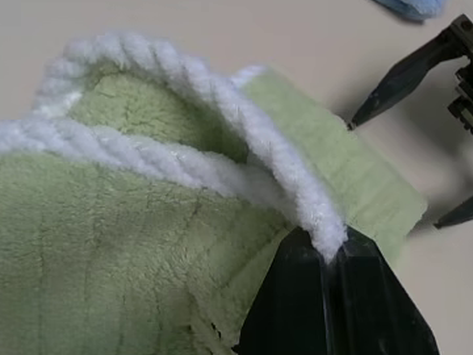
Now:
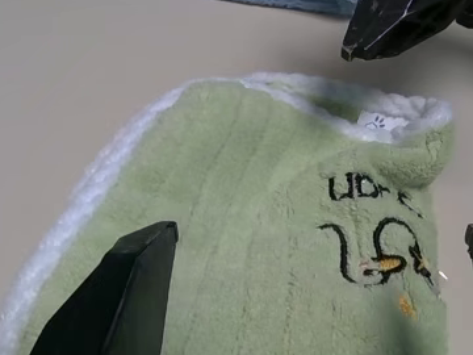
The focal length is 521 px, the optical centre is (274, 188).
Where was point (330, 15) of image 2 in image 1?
[397, 14]
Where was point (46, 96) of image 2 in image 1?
[142, 14]
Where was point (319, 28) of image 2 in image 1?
[384, 24]
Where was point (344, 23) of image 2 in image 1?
[406, 26]
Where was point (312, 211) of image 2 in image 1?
hidden
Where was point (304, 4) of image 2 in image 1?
out of view
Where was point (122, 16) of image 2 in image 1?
out of view
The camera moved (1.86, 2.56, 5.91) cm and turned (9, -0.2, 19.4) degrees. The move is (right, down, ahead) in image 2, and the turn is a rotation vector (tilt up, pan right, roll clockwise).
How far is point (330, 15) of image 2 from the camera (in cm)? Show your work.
In image 1: (397, 14)
Lens distortion: small
With the camera's turn undone = (397, 14) rotated by (-9, 0.2, -19.4) degrees = (345, 70)
Parallax in y = 70 − 15 = 55 px
Pixels from centre = 70 − 188 = -118 px
Depth = (focal length × move down − pixels from centre × move ahead) / parallax = (521 × 2.56 − (-118) × 5.91) / 55 = (1333.76 − (-697.38)) / 55 = 2031.14 / 55 = 36.9 cm
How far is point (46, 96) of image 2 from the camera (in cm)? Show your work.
In image 1: (142, 14)
Lens distortion: small
With the camera's turn undone = (142, 14) rotated by (-9, 0.2, -19.4) degrees = (113, 151)
Parallax in x = 113 − 46 = 67 px
Pixels from centre = 113 − 274 = -161 px
Depth = (focal length × move right − pixels from centre × move ahead) / parallax = (521 × 1.86 − (-161) × 5.91) / 67 = (969.06 − (-951.51)) / 67 = 1920.57 / 67 = 28.7 cm
